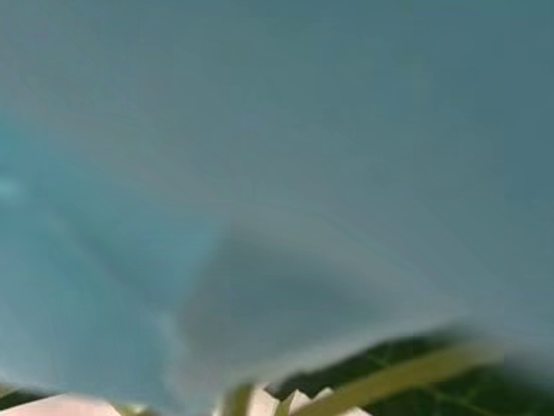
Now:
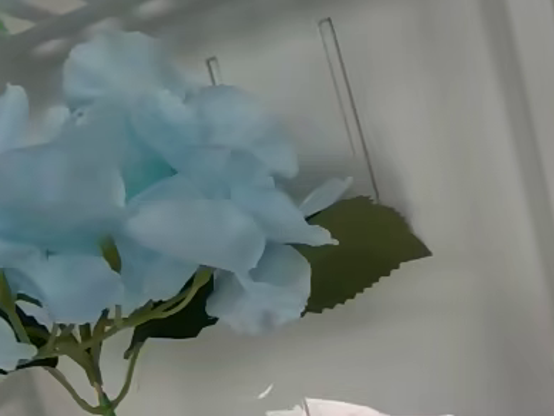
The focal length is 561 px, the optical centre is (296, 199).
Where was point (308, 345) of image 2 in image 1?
out of view
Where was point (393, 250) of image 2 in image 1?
out of view
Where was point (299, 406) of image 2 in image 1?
out of view
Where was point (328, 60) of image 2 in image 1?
out of view
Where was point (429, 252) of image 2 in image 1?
out of view
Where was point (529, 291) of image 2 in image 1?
out of view
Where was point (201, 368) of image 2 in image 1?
out of view
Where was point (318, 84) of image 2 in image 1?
out of view
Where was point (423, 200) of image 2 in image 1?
out of view
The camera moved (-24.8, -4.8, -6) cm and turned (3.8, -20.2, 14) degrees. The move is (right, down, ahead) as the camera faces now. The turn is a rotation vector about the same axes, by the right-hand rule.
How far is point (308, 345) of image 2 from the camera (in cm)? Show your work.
In image 1: out of view, so can't triangulate
Depth by eye ≈ 23.7 cm
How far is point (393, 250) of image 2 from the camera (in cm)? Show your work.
In image 1: out of view, so can't triangulate
Depth by eye ≈ 21.7 cm
